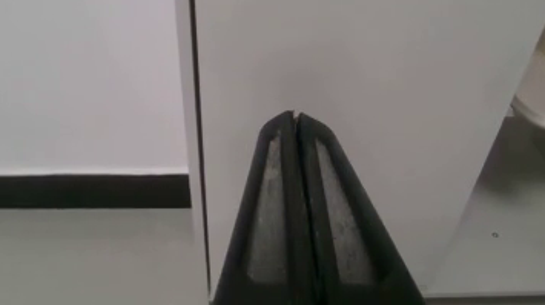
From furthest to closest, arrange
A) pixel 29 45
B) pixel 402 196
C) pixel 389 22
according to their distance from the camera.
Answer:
pixel 29 45 > pixel 402 196 > pixel 389 22

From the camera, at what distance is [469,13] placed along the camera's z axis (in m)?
0.33

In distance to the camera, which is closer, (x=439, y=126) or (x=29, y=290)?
(x=439, y=126)

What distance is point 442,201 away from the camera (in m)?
0.46

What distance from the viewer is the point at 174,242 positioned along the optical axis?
76.9 centimetres

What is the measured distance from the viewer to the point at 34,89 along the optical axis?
67.3 cm

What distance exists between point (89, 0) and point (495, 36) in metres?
0.46

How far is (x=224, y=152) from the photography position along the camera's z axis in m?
0.39

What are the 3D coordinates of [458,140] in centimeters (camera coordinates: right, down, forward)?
(14.7, -1.0, 40.8)

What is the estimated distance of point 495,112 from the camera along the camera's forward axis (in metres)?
0.39

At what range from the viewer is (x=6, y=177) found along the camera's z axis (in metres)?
0.76

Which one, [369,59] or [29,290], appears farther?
[29,290]

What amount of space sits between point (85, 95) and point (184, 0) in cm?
43.3

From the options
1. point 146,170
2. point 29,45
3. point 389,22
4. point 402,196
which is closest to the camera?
point 389,22

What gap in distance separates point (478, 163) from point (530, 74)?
0.15 meters

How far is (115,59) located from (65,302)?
13.42 inches

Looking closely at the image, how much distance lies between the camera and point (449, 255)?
609mm

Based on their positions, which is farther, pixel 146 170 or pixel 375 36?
pixel 146 170

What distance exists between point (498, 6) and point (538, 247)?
0.41m

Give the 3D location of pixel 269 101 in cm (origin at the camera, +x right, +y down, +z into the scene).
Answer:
(-0.3, -3.6, 36.2)

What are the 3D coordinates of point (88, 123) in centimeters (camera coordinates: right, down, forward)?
(-26.4, -4.2, 71.4)

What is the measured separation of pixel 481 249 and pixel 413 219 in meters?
0.20

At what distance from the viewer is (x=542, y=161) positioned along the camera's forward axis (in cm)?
74.9
